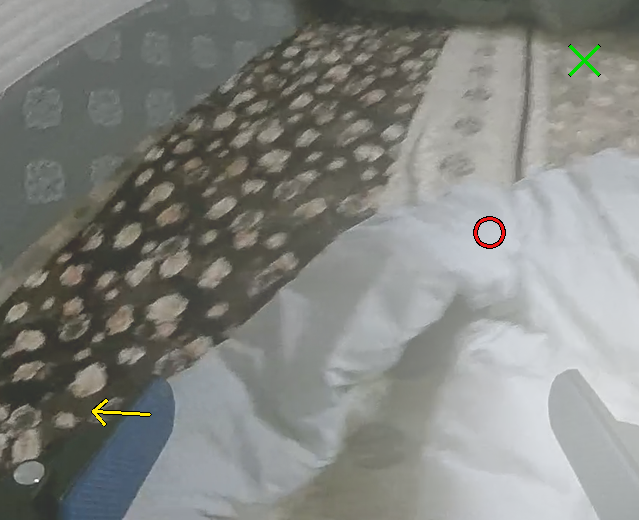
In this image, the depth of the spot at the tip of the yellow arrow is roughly 0.40 m.
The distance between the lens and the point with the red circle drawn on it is 0.39 m.
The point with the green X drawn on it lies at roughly 0.71 m from the camera.
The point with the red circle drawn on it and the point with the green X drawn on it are 0.59 m apart.
